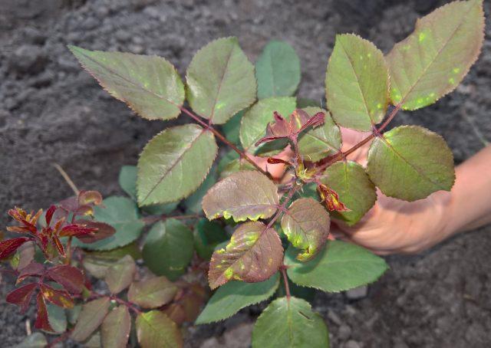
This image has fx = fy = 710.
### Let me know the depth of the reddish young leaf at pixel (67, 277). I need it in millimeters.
Approximately 461 mm.

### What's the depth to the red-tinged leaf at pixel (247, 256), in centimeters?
Approximately 40.9 cm.

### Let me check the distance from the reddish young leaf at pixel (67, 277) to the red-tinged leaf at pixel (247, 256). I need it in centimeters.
Approximately 13.0 cm.

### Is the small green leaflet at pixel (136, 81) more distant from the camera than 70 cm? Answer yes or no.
No.

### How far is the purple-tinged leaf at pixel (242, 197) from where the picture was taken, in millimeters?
Approximately 418 mm.

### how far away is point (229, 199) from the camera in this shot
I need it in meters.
Approximately 0.416 m.

